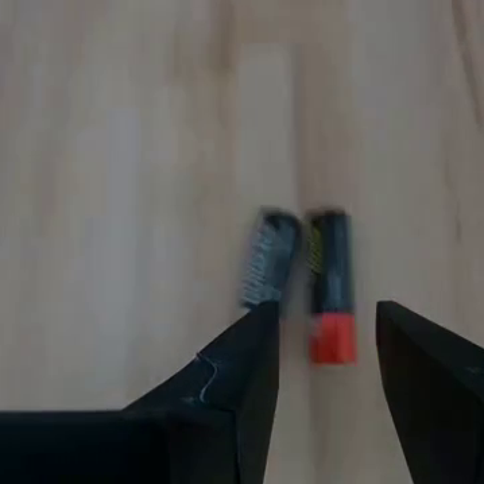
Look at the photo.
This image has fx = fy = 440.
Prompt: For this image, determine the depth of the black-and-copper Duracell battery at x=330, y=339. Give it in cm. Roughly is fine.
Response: 13 cm.

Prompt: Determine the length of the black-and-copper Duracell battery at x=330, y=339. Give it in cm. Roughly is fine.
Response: 5 cm.

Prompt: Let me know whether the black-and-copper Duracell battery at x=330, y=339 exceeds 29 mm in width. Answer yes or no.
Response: No.

